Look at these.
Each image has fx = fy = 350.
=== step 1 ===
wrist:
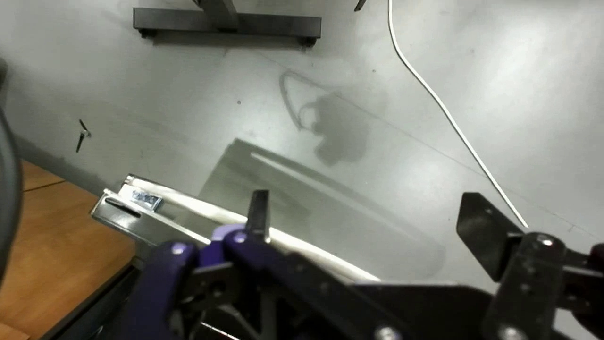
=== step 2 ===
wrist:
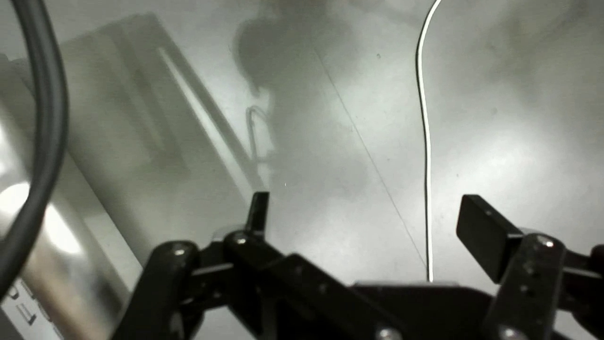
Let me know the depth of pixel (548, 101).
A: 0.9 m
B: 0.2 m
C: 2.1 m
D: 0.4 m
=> A: 0.9 m
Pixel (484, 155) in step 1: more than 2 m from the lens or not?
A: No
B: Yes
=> A: No
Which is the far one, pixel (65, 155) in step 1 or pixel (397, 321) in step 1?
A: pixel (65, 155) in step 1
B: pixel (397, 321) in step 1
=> A: pixel (65, 155) in step 1
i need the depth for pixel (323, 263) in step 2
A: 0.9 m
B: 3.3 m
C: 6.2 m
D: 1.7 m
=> A: 0.9 m
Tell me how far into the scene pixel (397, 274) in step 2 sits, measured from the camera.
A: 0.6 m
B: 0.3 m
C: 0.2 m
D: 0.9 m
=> D: 0.9 m
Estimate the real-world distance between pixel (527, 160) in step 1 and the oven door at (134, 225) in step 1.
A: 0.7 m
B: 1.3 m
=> B: 1.3 m
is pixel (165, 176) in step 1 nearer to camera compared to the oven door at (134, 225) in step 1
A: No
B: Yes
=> A: No
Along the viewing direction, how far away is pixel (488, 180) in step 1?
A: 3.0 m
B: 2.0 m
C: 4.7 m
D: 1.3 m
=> D: 1.3 m
